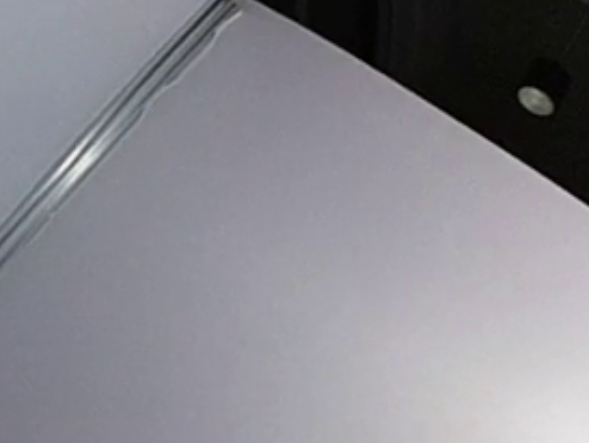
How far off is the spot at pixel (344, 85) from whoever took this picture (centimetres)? 103.4 centimeters
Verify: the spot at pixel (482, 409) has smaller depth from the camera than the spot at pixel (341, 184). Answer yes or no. Yes
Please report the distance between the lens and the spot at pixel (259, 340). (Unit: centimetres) 89.1 centimeters
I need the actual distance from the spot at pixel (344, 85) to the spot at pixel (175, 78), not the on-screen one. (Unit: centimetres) 25.0 centimeters
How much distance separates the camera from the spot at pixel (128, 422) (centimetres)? 85.8 centimeters
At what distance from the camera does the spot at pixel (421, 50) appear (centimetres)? 340.9 centimeters
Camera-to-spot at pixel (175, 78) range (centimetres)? 106.4 centimeters
